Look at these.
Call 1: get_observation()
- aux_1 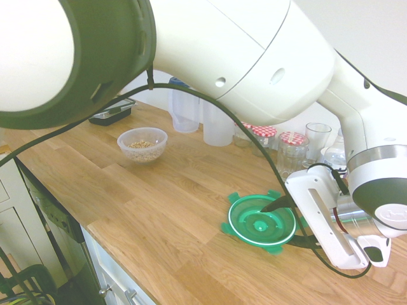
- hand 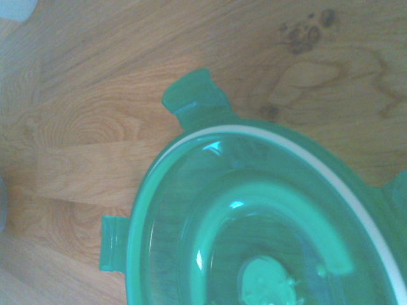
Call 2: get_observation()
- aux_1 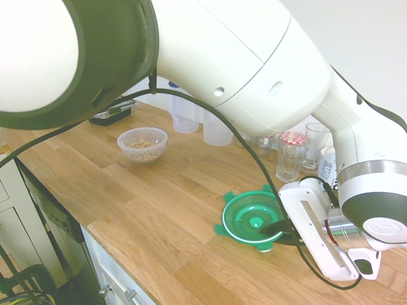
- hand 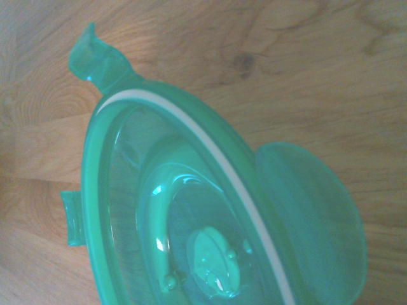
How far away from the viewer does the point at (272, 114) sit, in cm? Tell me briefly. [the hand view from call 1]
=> Looks like 18.4cm.
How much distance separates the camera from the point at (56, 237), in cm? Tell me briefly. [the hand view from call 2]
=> About 31.3cm from the camera.
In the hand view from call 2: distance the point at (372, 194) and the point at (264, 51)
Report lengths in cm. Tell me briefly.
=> About 6.9cm apart.
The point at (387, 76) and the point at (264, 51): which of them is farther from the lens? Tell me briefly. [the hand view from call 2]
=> The point at (264, 51) lies farther out.
